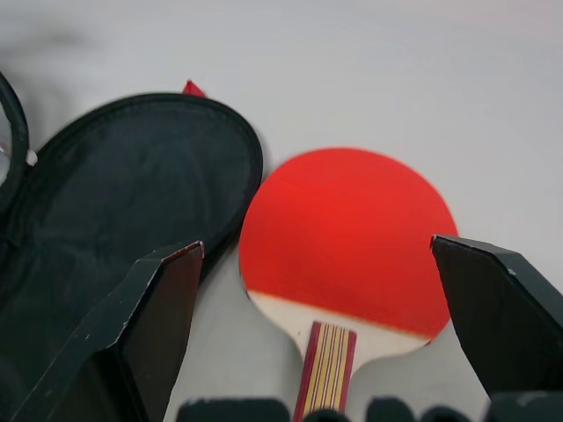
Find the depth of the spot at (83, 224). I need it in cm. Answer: 24.4 cm
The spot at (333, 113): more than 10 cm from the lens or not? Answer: yes
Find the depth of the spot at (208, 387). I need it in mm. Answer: 188 mm
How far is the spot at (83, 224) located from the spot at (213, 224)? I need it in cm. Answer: 9.3 cm
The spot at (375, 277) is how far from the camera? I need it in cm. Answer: 21.3 cm
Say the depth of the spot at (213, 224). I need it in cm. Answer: 24.2 cm
